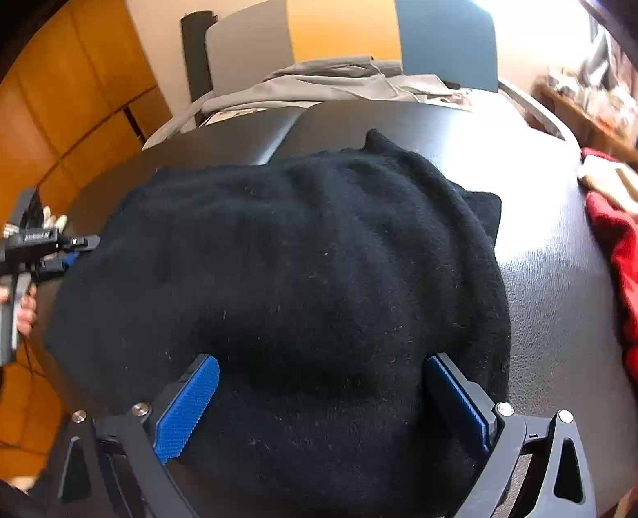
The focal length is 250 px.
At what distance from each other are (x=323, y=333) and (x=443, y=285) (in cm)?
6.4

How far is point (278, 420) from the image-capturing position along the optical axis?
0.095 meters

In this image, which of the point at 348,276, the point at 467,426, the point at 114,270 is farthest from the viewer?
the point at 114,270

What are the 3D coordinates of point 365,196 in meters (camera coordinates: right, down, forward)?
(0.031, -0.042, 0.163)

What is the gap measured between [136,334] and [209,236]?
82 millimetres

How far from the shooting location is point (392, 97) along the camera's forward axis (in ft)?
1.823

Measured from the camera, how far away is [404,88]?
22.31 inches

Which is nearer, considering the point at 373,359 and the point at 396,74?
the point at 373,359

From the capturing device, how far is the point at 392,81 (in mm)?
615

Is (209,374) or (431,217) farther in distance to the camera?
(431,217)

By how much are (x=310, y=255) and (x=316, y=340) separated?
4.5 cm

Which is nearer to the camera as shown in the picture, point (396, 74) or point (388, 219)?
point (388, 219)

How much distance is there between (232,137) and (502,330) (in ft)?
1.414

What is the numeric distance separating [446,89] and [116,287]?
854 millimetres

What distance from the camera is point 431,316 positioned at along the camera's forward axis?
11.0cm

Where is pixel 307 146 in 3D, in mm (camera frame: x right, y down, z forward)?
(-15, -143, 295)

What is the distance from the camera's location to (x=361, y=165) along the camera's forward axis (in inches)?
7.43

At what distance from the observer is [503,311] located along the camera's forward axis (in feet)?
0.310

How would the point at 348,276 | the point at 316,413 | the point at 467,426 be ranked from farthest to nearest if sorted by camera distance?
the point at 348,276 > the point at 316,413 > the point at 467,426

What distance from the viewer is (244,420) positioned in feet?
0.312

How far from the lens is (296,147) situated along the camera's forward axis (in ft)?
0.975

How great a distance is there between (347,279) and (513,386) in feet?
0.410

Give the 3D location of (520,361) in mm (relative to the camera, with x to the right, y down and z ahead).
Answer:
(129, 62, 111)
